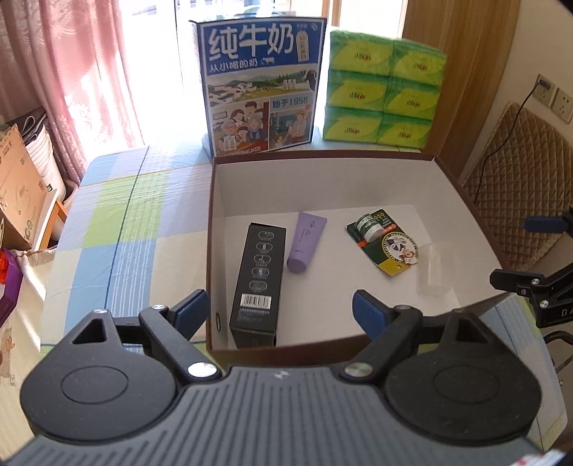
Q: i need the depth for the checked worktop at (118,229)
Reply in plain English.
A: Looks like 39.4 centimetres.
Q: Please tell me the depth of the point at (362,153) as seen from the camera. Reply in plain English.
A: 35.7 centimetres or so.
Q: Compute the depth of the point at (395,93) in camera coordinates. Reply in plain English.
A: About 47.9 centimetres from the camera.
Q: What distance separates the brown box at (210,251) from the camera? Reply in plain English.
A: 24.3 centimetres, roughly.
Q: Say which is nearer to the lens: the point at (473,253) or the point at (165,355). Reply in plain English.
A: The point at (165,355).
